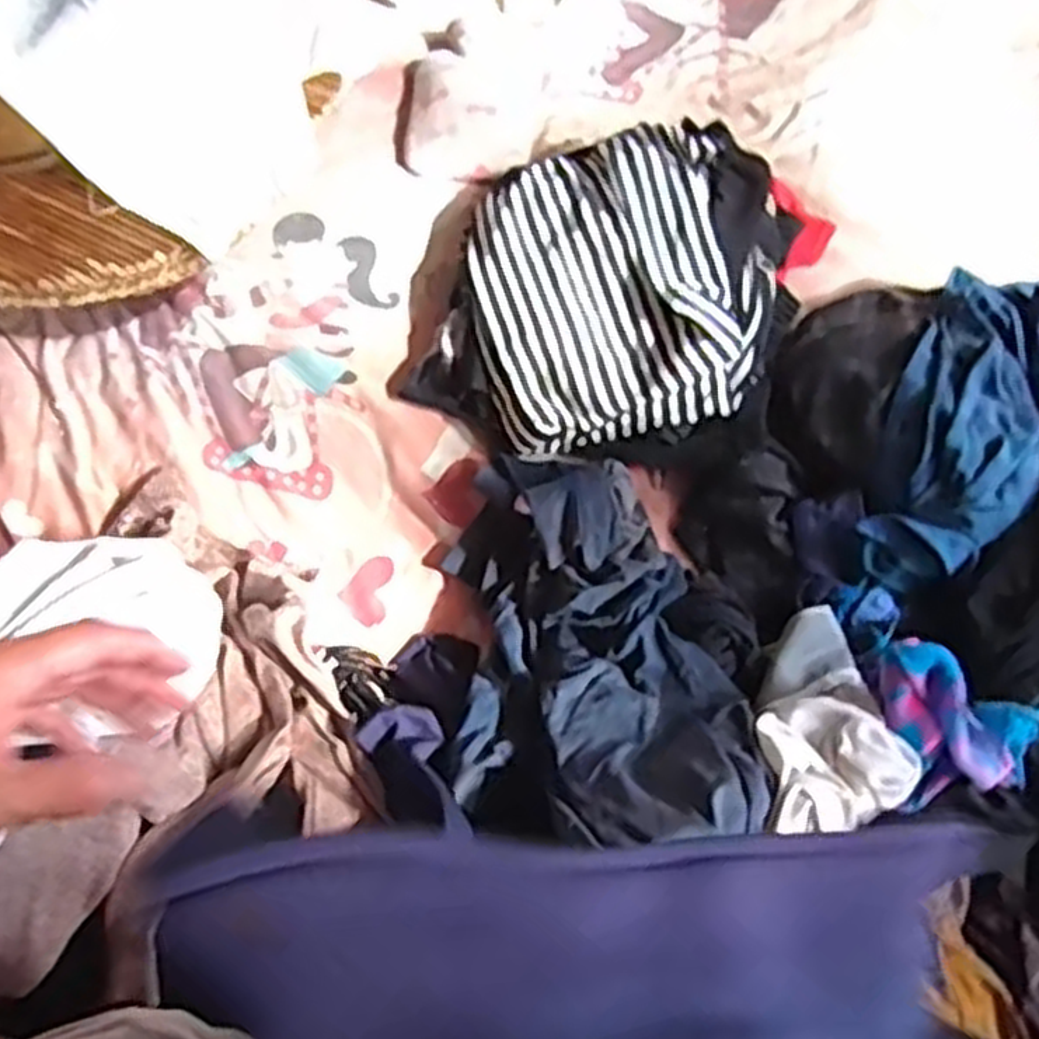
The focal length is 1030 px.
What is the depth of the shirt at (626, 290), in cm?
94.3
